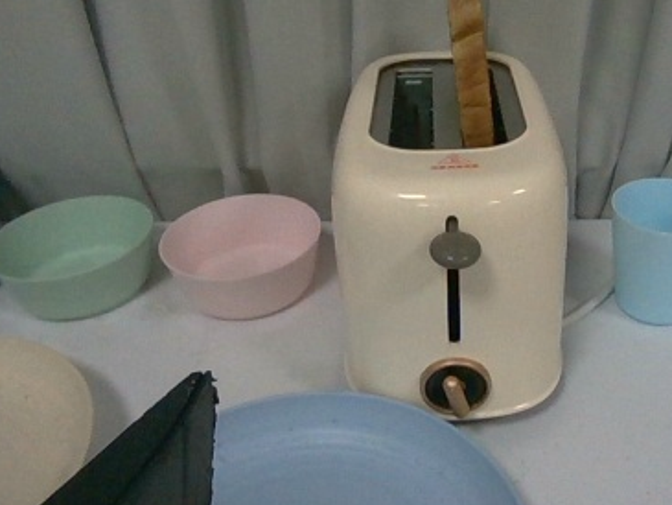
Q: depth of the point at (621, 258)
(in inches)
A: 19.1in
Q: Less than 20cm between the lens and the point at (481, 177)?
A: no
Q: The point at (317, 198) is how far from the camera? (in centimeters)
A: 61.1cm
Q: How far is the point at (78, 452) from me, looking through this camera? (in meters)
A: 0.426m
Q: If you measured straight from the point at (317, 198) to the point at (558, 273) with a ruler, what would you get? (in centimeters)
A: 26.5cm
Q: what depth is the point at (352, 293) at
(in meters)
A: 0.404m
